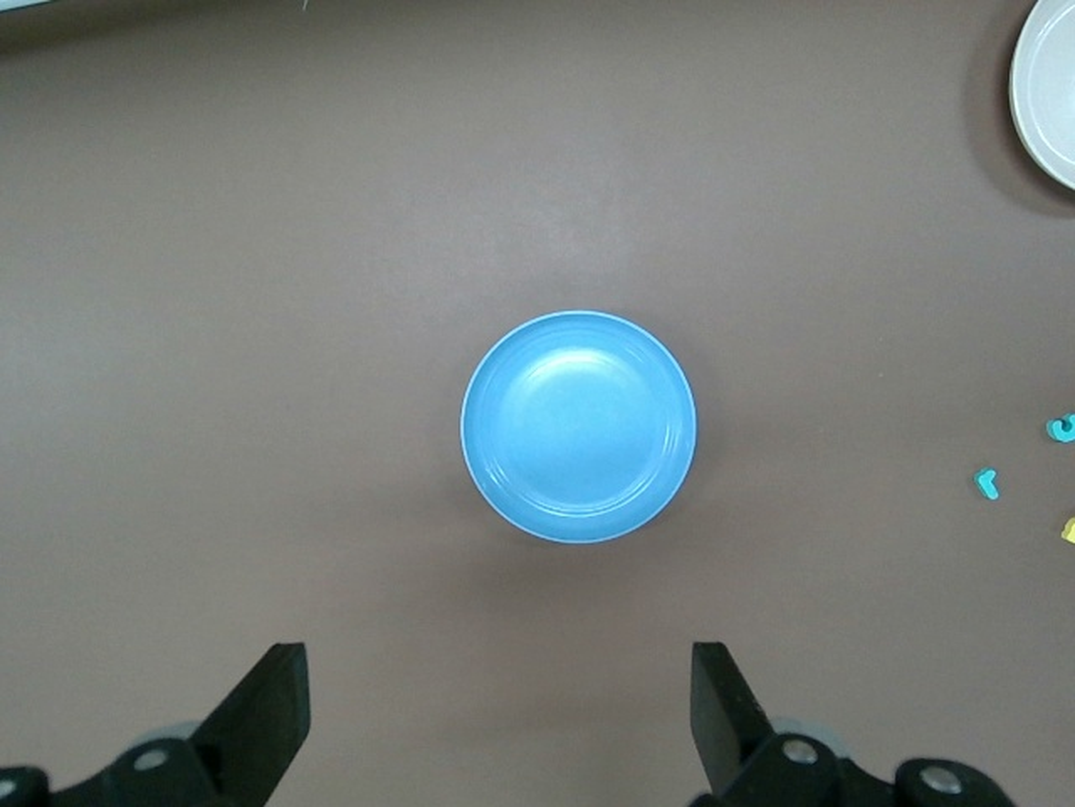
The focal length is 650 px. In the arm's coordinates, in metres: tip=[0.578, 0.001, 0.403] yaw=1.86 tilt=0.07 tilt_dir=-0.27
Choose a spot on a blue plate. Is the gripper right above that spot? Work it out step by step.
Blue plate: at (576, 424)
Spot straight below the gripper: (548, 414)
Gap right in the image ~ 0.024 m
Gap up in the image ~ -0.009 m
Image right, in the arm's axes = (cos(yaw), sin(yaw)) = (cos(1.86), sin(1.86)) = (-0.285, 0.958)
Image up, in the arm's axes = (-sin(yaw), cos(yaw)) = (-0.958, -0.285)
Move = gap right * image right + gap up * image up = 0.024 * (-0.285, 0.958) + (-0.009) * (-0.958, -0.285) = (0.002, 0.026) m
Target = tip + move = (0.578, 0.001) + (0.002, 0.026) = (0.580, 0.027) m
Distance to move = sqrt(0.002**2 + 0.026**2) = 0.026 m
Lined up (within 0.02 m)? 0.026 >= 0.02, so no
